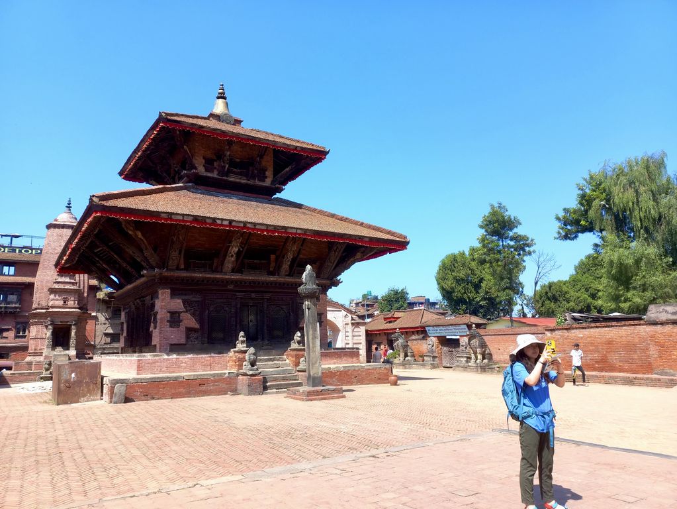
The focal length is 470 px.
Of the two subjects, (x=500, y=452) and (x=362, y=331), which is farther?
(x=362, y=331)

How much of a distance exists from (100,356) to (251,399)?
11.8 meters

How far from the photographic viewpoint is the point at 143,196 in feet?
51.1

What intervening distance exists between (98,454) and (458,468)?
4996 millimetres

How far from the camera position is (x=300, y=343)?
17000 mm

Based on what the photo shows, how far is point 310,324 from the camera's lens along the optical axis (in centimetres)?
1337

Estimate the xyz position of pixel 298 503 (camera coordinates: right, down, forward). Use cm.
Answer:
(-38, 235, 445)

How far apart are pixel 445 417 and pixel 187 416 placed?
17.8ft

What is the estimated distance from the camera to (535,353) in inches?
170

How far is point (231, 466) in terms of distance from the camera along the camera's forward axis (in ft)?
19.3

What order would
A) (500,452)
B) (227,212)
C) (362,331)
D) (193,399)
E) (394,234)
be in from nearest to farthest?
(500,452) → (193,399) → (227,212) → (394,234) → (362,331)

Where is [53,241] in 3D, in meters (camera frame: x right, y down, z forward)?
(-20.77, -0.94, 34.28)

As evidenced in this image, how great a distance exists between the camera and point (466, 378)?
74.6 feet

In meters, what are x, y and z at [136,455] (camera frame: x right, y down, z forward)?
(-2.82, 2.81, 6.56)

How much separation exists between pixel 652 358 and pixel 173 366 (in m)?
17.6

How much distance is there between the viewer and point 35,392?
18.5m

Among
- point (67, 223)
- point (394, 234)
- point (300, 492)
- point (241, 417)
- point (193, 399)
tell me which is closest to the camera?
point (300, 492)

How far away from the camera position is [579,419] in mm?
9570

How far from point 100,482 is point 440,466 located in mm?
3949

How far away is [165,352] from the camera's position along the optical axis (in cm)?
1600

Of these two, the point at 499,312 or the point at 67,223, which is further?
the point at 499,312

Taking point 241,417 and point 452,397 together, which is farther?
point 452,397

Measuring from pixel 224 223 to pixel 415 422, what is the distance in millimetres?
9077
